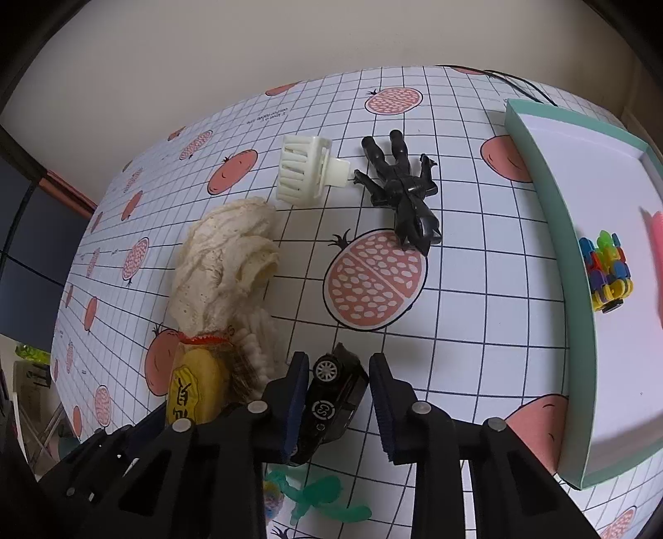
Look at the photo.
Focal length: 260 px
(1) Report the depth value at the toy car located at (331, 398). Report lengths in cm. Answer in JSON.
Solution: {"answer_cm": 11.1}
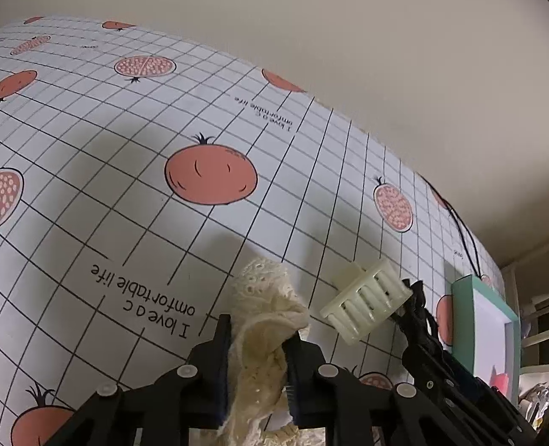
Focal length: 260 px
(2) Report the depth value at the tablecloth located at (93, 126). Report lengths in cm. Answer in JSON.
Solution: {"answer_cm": 16.8}
